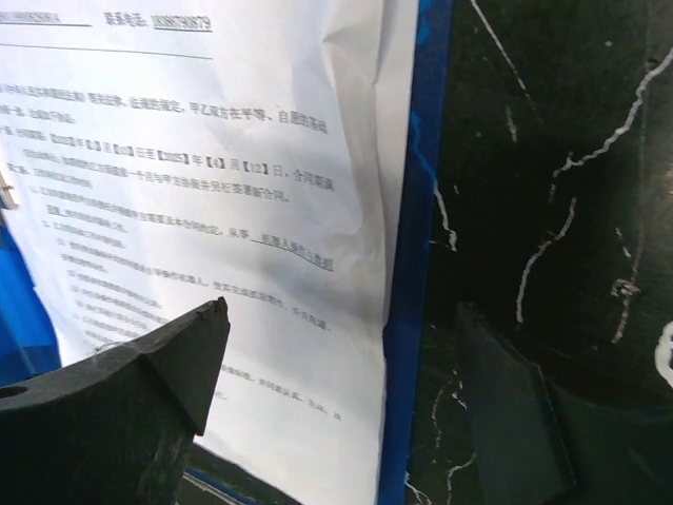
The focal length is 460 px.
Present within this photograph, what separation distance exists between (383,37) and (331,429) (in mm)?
163

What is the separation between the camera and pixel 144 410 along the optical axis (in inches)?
3.66

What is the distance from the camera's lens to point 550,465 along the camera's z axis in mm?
74

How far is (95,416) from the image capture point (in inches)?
2.98

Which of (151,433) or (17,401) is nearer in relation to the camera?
(17,401)

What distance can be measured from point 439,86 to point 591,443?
0.301ft

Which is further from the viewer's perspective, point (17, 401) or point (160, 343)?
point (160, 343)

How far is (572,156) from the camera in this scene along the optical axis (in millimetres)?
113

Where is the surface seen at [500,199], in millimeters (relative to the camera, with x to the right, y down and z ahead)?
(46, -15, 126)

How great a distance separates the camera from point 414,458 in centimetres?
19.8

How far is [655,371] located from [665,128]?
73 mm

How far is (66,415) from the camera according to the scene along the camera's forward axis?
69 millimetres

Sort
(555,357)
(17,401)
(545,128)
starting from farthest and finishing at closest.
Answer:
(545,128)
(555,357)
(17,401)

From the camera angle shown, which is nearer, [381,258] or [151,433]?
[151,433]

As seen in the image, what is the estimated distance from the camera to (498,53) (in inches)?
4.30

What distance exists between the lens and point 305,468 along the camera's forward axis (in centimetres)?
23.2

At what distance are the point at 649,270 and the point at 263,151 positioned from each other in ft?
0.390

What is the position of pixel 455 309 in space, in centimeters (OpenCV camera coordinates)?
(4.0, 1.9, 15.1)

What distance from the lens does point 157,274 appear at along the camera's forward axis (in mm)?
210

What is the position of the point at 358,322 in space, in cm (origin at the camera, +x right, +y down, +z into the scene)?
(0.8, 2.6, 16.9)

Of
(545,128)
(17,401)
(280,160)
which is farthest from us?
(280,160)

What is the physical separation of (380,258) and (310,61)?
6.4 cm

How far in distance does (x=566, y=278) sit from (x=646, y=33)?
0.213ft
